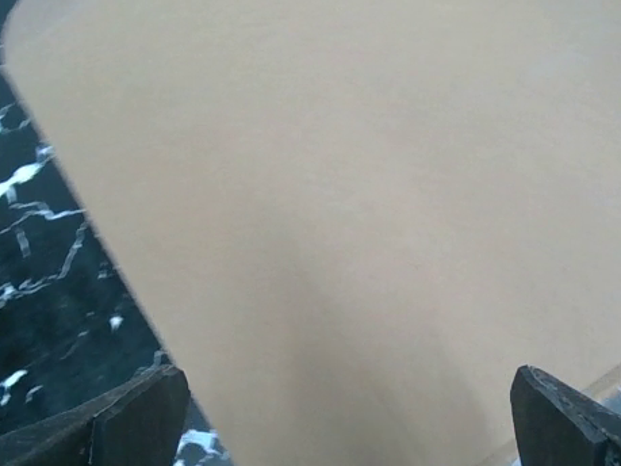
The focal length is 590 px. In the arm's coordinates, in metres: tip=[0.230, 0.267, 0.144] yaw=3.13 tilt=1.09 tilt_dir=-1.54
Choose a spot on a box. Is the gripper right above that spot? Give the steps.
Box: pixel (436, 182)
Spot straight below the gripper: (369, 396)
Offset right in the image ≈ 0.027 m
Offset up in the image ≈ 0.081 m
Image right, in the arm's axes = (cos(yaw), sin(yaw)) = (cos(3.13), sin(3.13)) = (-1.000, 0.012)
Image up, in the arm's axes = (-sin(yaw), cos(yaw)) = (-0.012, -1.000)
Move = offset right × image right + offset up × image up = 0.027 × (-1.000, 0.012) + 0.081 × (-0.012, -1.000) = (-0.028, -0.081) m
Target = tip + move = (0.230, 0.267) + (-0.028, -0.081) = (0.202, 0.186) m
Distance to move = √((-0.028)² + (-0.081)²) = 0.086 m
Lined up (within 0.02 m)? 0.086 ≥ 0.02, so no
